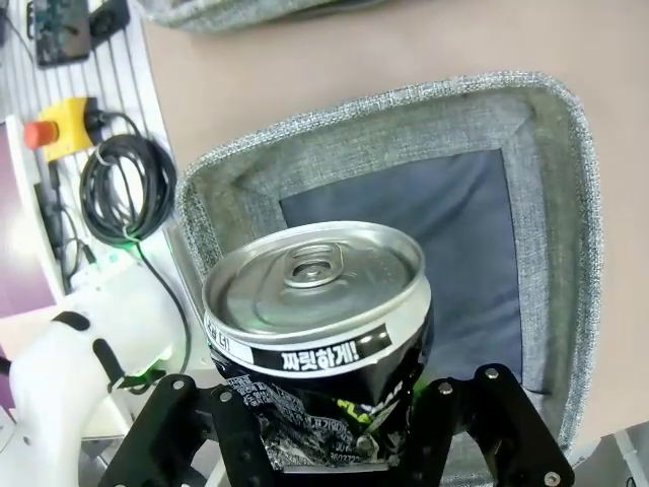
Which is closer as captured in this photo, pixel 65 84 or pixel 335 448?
pixel 335 448

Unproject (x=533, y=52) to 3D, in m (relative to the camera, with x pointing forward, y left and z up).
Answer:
(0.198, -0.143, 0.136)

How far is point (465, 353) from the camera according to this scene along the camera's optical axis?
0.910 feet

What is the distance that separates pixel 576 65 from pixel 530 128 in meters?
0.069

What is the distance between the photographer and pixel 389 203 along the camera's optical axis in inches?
9.79

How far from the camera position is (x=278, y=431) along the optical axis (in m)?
0.103

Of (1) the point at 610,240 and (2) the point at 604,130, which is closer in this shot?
(2) the point at 604,130

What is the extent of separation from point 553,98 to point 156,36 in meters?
0.281

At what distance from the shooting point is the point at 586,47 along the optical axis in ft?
0.609

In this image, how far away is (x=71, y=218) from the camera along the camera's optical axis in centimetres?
46.9

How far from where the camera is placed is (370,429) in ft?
0.321

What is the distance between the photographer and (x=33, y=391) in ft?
0.873

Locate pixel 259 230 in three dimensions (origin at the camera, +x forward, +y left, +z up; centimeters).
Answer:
(26.5, 4.8, 1.5)

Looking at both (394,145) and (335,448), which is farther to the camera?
(394,145)

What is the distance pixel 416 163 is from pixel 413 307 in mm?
156

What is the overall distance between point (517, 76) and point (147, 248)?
0.461 meters

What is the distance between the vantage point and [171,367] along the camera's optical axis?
505 millimetres
